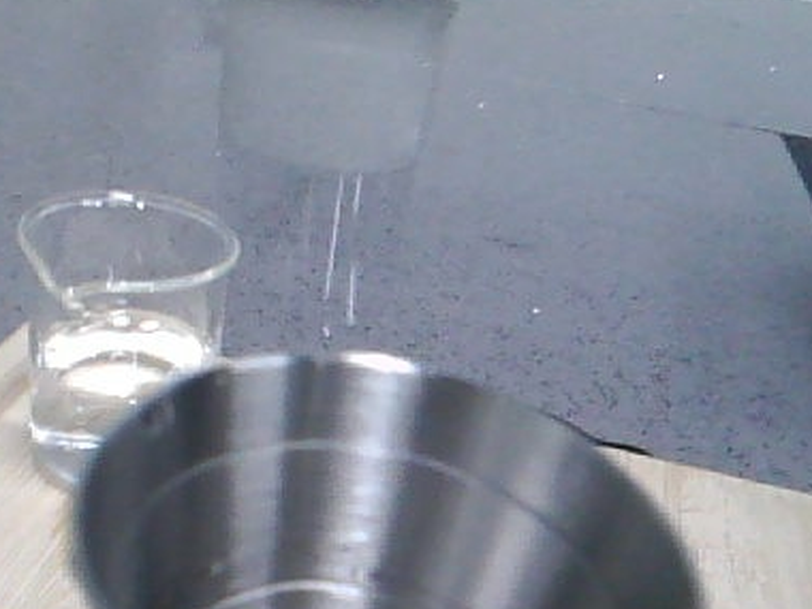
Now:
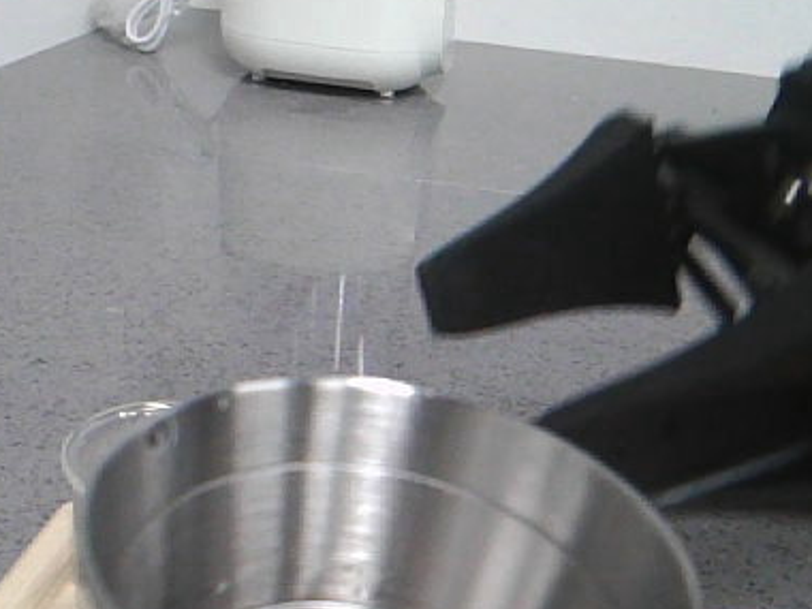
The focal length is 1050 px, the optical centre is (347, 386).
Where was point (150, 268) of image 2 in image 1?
[140, 123]
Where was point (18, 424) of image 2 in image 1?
out of view
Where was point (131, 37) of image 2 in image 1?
out of view
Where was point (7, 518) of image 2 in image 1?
out of view
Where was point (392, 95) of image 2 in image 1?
out of view
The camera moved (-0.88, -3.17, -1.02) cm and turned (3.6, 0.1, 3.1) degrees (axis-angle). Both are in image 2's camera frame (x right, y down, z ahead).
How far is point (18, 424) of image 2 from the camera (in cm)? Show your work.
Same point in image 1: out of view, so can't triangulate
Estimated depth ≈ 40.5 cm
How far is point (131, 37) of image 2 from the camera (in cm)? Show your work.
Same point in image 1: out of view, so can't triangulate
Estimated depth ≈ 102.0 cm
